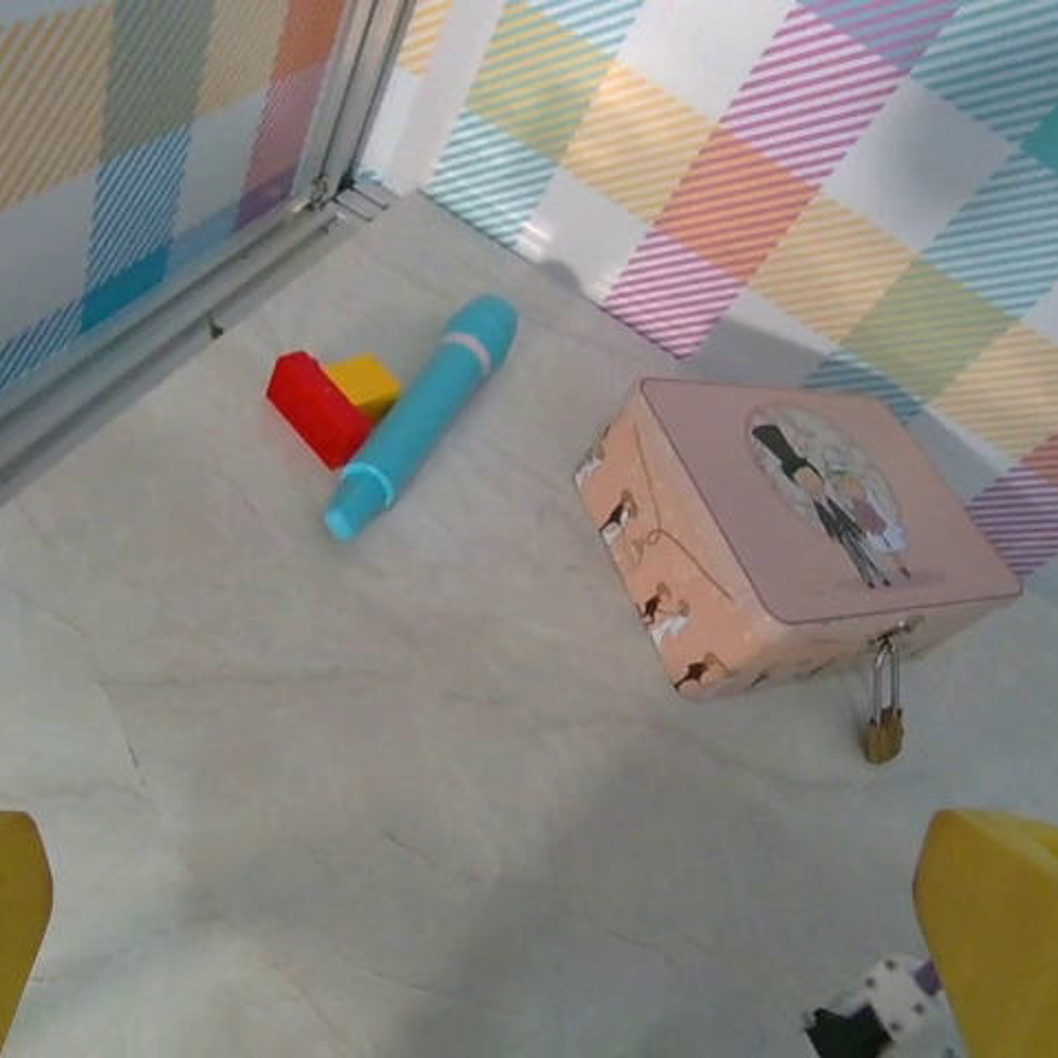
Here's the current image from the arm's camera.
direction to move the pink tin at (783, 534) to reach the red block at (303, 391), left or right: left
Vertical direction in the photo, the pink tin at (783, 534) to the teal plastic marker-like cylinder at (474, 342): up.
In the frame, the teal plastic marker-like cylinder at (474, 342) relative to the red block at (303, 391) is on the right.
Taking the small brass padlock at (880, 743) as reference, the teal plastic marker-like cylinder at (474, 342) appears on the left side in the photo.
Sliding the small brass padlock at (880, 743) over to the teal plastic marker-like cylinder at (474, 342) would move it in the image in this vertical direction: up.
